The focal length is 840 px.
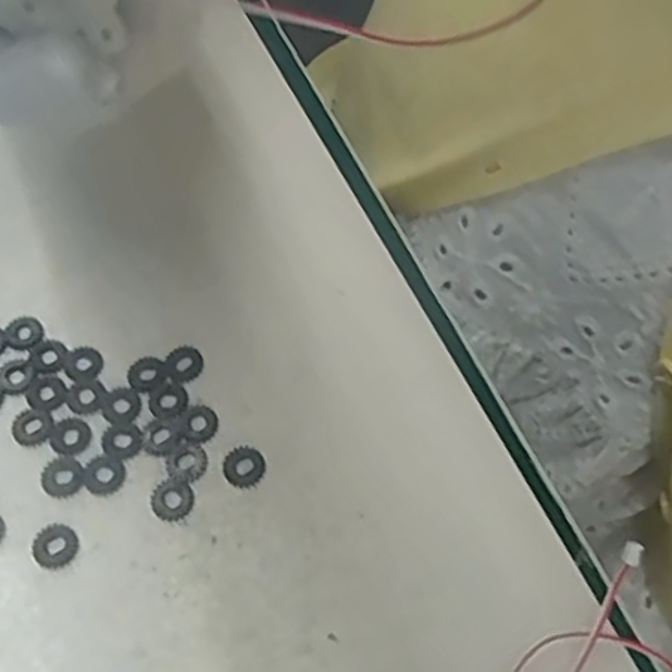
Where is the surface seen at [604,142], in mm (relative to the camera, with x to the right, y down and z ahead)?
(71, -52, 227)

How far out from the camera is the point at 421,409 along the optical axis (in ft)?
0.759

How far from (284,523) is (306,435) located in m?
0.024

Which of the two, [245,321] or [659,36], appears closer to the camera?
[659,36]

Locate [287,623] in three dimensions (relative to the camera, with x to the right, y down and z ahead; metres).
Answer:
(-0.012, 0.068, 0.200)

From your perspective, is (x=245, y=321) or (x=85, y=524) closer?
(x=85, y=524)

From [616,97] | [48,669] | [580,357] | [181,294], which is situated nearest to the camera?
[48,669]

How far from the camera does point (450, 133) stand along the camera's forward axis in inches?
10.41

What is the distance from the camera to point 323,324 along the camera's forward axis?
0.797 ft

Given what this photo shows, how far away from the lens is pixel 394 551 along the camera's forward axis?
210 millimetres

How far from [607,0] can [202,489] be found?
0.160m

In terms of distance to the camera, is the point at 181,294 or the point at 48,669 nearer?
the point at 48,669

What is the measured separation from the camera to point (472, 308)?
28.9cm

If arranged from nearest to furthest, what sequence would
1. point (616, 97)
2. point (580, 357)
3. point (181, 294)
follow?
point (616, 97), point (181, 294), point (580, 357)

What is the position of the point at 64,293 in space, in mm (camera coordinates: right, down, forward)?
(-79, -12, 242)

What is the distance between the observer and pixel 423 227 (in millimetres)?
296

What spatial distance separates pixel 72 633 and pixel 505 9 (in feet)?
0.639

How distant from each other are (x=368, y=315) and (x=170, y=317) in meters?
0.057

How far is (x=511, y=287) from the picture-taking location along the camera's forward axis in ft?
0.911

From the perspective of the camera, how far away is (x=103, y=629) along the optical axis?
0.196 m

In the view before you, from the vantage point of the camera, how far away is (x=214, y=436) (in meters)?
0.222

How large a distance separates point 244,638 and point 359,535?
37 mm

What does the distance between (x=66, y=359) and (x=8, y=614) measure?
0.069m
